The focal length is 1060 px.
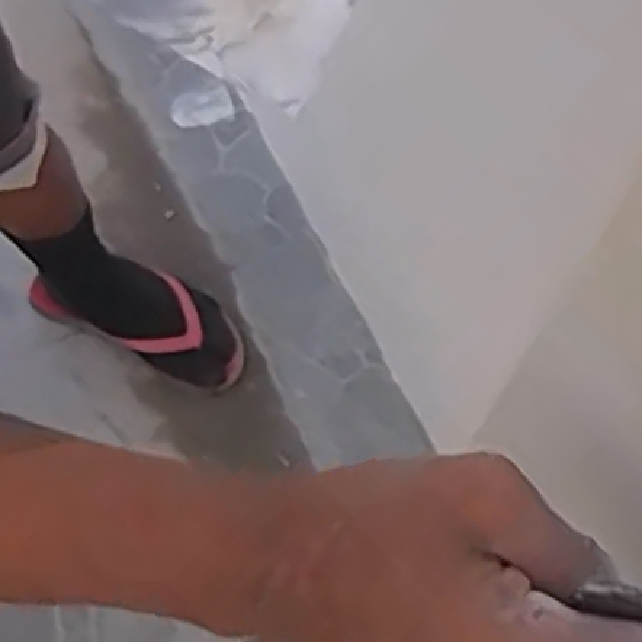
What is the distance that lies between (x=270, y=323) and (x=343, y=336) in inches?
3.22

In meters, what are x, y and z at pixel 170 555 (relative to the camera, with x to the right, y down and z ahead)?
(-0.043, 0.066, 0.312)

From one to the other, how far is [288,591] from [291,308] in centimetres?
87.0

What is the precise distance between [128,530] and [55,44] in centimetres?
106.9

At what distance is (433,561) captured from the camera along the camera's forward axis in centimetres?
28.6

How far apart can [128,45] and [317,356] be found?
0.44 meters

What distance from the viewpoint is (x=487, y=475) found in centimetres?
30.7

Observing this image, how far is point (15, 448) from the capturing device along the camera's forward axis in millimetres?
320

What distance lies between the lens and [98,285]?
3.651ft

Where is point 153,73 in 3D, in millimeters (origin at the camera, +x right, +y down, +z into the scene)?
(-199, -296, 1250)

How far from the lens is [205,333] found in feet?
3.71

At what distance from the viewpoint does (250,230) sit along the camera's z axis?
120.4 cm

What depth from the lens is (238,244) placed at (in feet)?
3.94

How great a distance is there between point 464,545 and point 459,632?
0.03 meters

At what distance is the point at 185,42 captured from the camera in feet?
1.09

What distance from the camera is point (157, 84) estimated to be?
4.099 feet

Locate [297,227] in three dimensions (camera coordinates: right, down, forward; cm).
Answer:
(-2.6, -10.8, 119.8)
